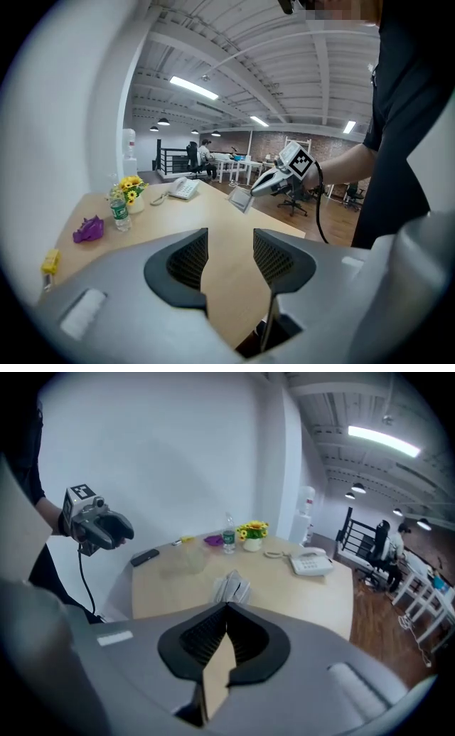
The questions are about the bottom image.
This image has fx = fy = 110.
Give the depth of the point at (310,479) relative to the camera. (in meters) Roughly 2.366 meters.
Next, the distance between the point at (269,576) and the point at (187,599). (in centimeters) Roughly 34.7 centimeters.
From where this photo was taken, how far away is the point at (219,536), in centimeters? Roughly 71.5 centimeters.
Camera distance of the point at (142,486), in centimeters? Roughly 47.4 centimeters.
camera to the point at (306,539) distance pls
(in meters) Roughly 1.696 meters.
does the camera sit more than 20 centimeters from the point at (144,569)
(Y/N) Y.
